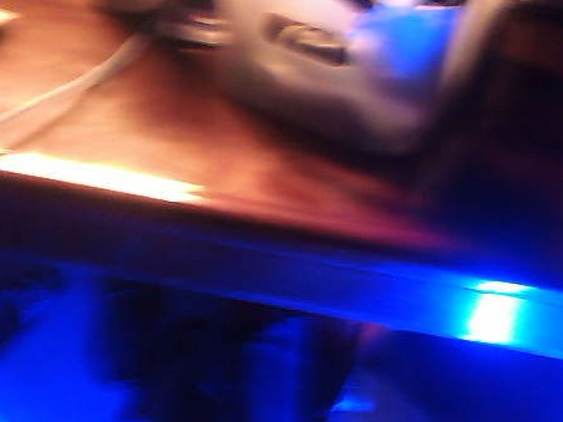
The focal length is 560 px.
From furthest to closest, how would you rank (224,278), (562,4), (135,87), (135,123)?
(562,4) → (135,87) → (135,123) → (224,278)

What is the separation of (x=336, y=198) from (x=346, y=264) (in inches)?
1.54

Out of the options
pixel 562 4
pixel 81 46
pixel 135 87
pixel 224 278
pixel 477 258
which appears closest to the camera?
pixel 477 258

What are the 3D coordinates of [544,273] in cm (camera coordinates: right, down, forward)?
(13.6, 3.2, 28.6)

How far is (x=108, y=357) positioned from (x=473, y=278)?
3.292 ft

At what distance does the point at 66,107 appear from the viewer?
0.357 m

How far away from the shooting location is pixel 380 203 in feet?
1.031

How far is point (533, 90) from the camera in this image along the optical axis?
439 millimetres

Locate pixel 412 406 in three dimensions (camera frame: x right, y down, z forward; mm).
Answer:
(203, 303, 861)

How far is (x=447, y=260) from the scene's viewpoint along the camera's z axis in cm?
29.1

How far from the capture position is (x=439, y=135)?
1.229 ft

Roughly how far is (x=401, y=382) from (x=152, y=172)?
693 mm

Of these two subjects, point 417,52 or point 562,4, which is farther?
point 562,4

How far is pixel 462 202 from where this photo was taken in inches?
12.66

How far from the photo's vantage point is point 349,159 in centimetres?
34.3

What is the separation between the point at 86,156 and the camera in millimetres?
322

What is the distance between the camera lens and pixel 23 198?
12.35 inches

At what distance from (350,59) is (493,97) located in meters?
0.158

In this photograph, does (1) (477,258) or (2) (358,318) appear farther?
(2) (358,318)

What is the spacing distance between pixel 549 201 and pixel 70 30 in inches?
14.20

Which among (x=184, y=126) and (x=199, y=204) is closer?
(x=199, y=204)

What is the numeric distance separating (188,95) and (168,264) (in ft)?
0.409

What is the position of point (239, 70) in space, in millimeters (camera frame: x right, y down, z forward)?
(-27, -92, 372)
